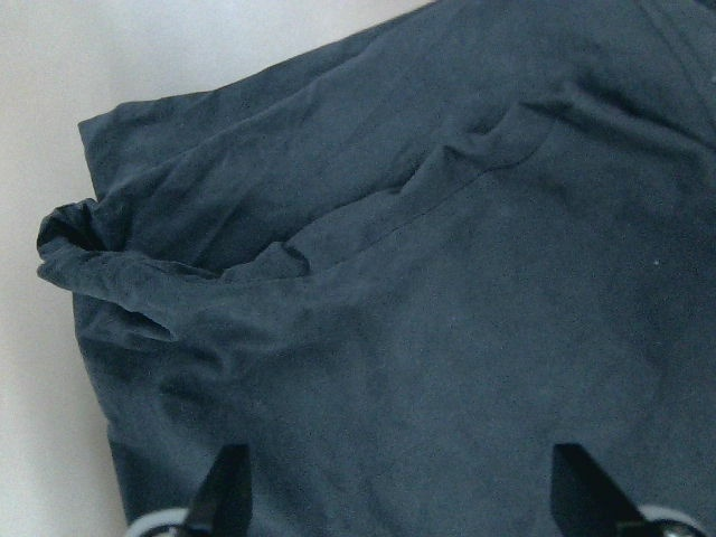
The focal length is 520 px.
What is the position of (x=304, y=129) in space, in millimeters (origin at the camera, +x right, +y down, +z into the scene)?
(-30, -76, 285)

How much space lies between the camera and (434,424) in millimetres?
256

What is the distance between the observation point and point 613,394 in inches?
9.32

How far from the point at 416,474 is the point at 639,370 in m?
0.116

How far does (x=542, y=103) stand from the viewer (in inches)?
9.91

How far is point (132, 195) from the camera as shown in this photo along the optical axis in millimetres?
311

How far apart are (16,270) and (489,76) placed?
32.1 centimetres

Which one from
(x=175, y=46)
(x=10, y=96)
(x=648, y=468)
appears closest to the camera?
(x=648, y=468)

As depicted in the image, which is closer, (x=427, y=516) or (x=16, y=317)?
(x=427, y=516)

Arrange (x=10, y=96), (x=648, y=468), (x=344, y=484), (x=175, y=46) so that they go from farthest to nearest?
(x=10, y=96), (x=175, y=46), (x=344, y=484), (x=648, y=468)

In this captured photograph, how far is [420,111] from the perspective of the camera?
27.0cm

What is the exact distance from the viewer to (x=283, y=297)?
10.47 inches

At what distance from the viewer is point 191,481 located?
0.282 meters

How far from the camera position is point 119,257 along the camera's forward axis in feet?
0.943

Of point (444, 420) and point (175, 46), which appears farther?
point (175, 46)

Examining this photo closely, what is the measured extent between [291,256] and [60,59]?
231 millimetres

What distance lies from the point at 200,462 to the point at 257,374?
0.186 feet

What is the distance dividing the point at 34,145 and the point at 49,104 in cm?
3.0

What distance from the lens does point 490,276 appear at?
0.259 m

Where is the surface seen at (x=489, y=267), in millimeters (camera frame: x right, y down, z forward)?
(65, 1, 259)

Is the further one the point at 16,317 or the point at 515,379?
the point at 16,317

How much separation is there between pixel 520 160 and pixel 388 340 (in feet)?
0.370

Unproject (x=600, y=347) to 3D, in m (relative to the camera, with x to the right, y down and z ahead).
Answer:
(0.112, 0.037, 0.240)
